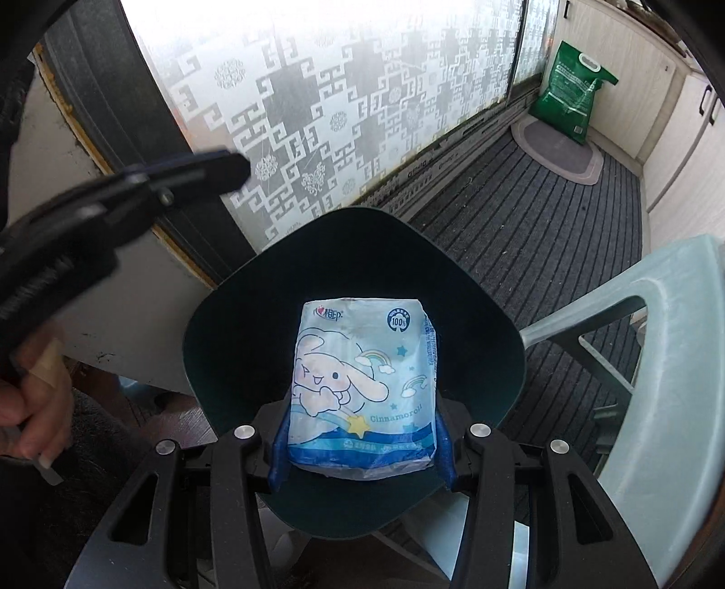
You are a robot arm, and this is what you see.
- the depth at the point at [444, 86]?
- 14.9 in.
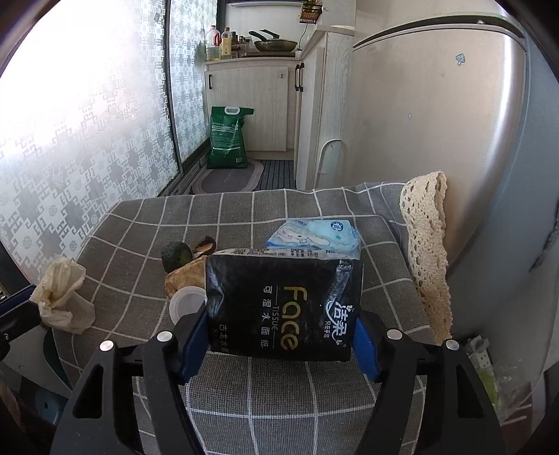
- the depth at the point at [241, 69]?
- 39.5 in.
